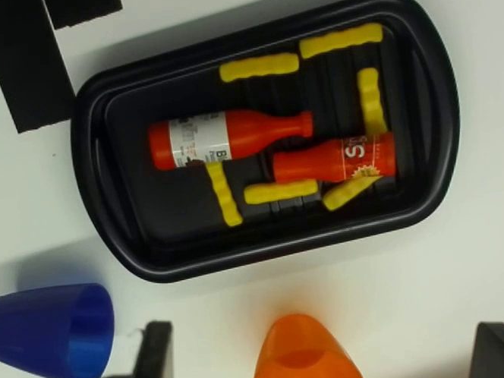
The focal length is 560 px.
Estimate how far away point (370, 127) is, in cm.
38.0
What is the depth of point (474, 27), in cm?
36.4
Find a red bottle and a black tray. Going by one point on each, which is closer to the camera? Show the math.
Red bottle: at (201, 140), depth: about 37.5 cm
Black tray: at (151, 206), depth: about 41.5 cm
Depths: 37.5 < 41.5
Answer: red bottle
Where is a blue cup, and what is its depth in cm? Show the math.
Position in the image: (46, 326)
Opposite edges: (47, 288), (47, 377)
Span in pixels = 377 - 288 = 89 px
True span: about 6.6 cm
Distance from the camera = focal length * true span / span in pixels = 560 * 6.6 / 89 = 41.5 cm
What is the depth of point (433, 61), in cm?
35.6
